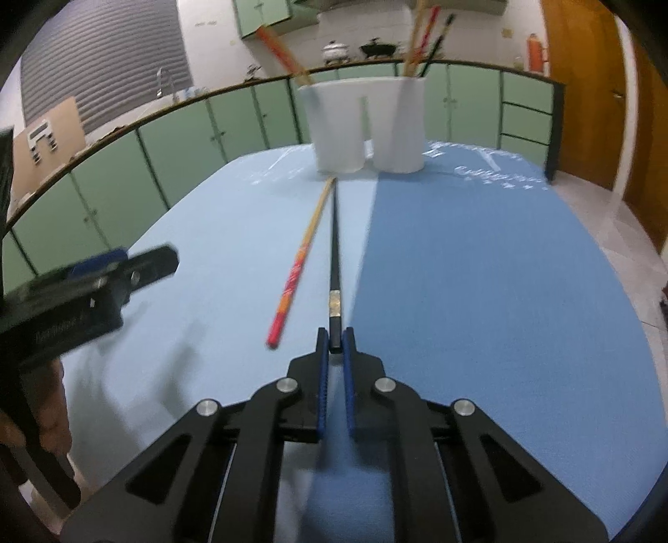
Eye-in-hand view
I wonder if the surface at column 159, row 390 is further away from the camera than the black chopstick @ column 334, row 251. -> nope
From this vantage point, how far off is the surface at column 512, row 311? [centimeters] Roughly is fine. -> 13 centimeters, roughly.
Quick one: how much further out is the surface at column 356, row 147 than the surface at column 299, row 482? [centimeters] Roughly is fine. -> Estimated 21 centimeters.
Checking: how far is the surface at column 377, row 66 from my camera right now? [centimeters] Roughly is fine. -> 135 centimeters.
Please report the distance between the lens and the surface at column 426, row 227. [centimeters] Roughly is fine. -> Depth: 20 centimeters.
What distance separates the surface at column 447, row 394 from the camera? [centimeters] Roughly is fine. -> Somewhere near 10 centimeters.
